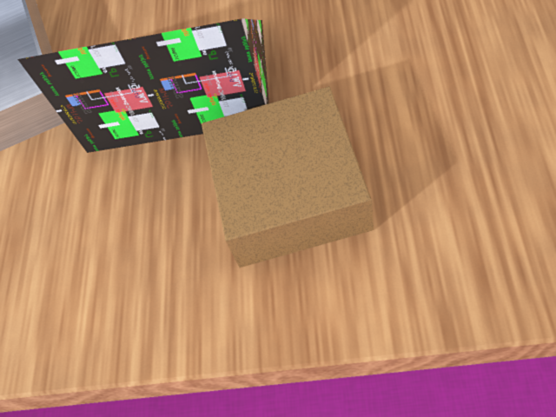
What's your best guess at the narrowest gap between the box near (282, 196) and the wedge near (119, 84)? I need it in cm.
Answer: 1.4 centimetres.
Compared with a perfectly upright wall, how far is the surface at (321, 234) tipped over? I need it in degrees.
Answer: 0 degrees.
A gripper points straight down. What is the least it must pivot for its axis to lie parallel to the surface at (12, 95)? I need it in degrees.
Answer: 90 degrees.
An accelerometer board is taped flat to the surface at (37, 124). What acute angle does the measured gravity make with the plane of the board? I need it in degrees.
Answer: 0 degrees.
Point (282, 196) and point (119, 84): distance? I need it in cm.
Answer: 12.4 centimetres.
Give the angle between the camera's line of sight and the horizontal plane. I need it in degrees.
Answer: 58 degrees.
